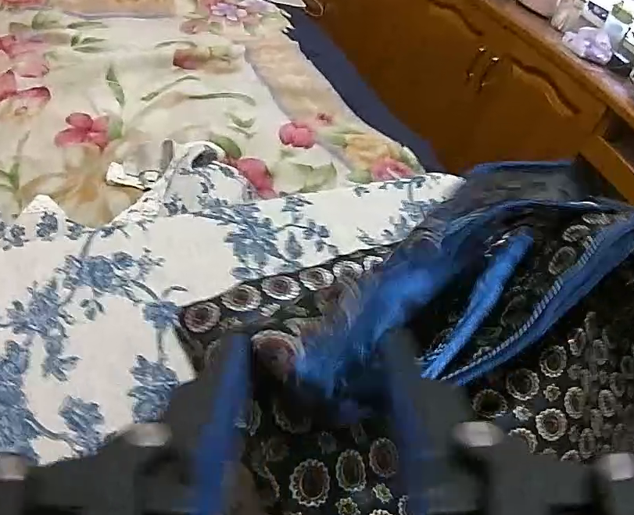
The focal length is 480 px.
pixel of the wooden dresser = 478,66
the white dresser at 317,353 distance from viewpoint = no white dresser visible
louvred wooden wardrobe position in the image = not in the image
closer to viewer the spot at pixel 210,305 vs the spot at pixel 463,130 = the spot at pixel 210,305
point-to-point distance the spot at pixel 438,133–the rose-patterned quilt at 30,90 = 117.2 cm
